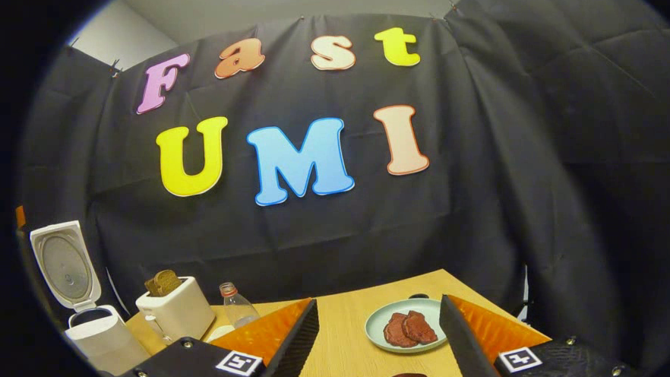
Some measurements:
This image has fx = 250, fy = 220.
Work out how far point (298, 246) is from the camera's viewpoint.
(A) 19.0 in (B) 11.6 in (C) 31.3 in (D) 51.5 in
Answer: (C)
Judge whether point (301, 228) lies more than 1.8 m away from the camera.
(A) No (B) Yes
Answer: (A)
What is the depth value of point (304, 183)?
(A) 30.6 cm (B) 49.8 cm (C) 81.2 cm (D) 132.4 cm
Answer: (C)
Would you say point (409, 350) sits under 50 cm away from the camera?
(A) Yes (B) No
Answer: (A)
